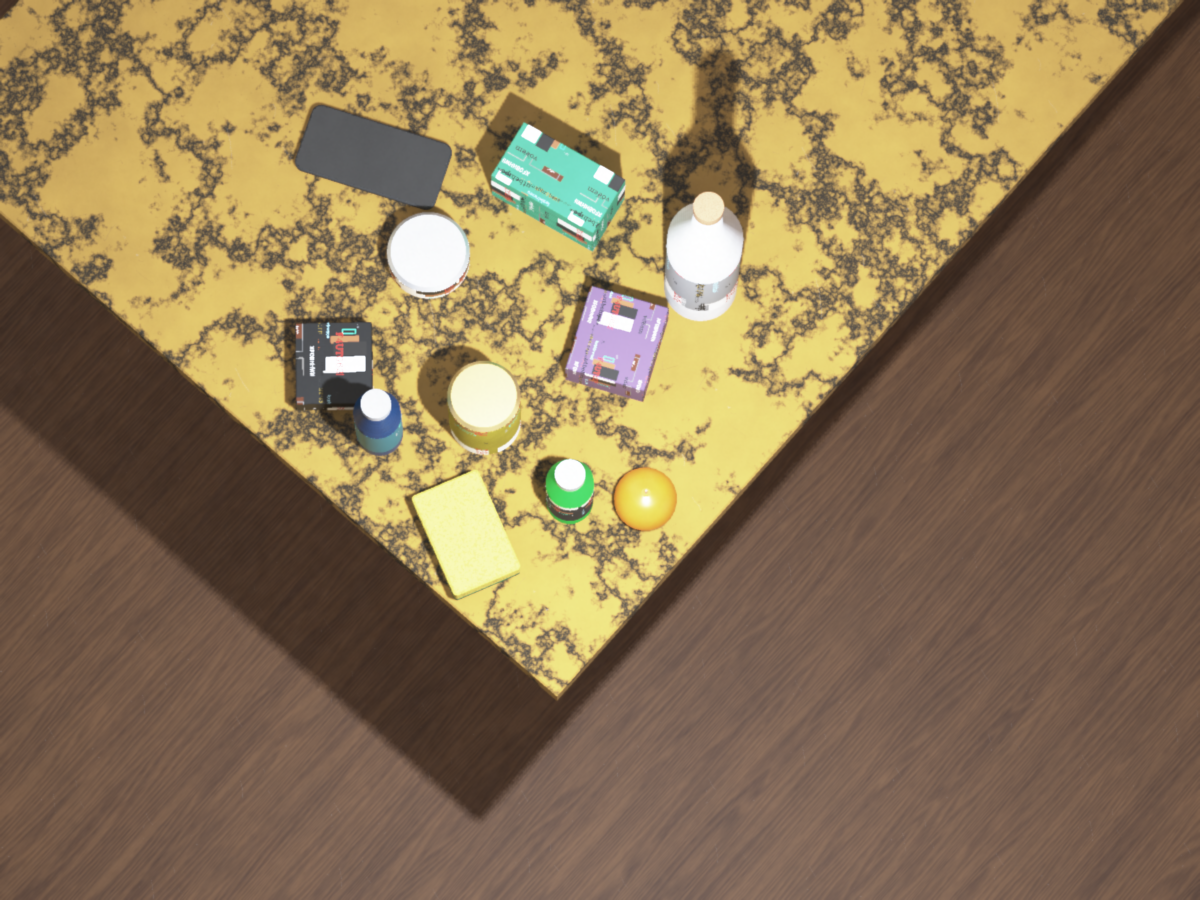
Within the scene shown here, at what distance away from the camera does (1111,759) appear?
605.0cm

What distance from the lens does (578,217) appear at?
543.9 cm

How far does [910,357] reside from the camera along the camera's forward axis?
6154mm

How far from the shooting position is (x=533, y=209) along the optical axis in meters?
5.483

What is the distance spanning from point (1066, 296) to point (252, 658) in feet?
3.383

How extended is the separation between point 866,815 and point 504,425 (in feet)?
2.948

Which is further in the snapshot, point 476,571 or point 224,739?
point 224,739

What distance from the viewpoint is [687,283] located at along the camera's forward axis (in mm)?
5362

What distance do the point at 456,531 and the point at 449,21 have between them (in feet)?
1.814

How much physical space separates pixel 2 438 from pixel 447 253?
0.862 metres

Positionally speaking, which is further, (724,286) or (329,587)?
(329,587)

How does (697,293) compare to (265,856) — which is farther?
(265,856)

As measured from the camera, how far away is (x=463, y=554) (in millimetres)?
5406

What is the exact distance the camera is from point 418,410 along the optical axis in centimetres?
547.0

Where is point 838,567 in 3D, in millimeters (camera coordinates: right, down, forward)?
(273, 135, 6098)

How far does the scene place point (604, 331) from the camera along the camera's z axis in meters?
5.438

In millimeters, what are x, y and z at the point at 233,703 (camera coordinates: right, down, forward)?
(-417, 289, 6056)

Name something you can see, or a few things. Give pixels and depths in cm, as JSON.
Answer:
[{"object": "box", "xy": [617, 343], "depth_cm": 543.5}, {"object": "can", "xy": [484, 407], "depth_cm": 535.8}]
